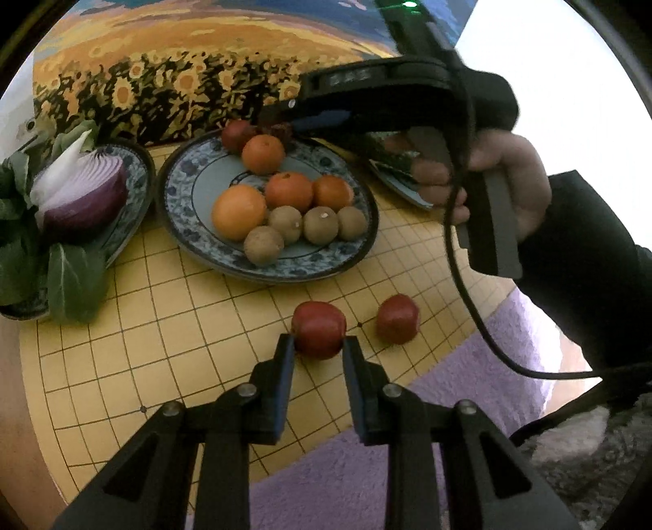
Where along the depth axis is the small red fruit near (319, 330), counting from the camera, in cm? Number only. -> 12.4
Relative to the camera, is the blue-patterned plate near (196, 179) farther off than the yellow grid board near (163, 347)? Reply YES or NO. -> YES
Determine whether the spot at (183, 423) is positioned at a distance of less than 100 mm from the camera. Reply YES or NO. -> YES
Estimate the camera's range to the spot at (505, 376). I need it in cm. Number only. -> 17.7
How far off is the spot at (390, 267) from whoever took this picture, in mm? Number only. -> 200
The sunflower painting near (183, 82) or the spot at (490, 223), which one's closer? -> spot at (490, 223)
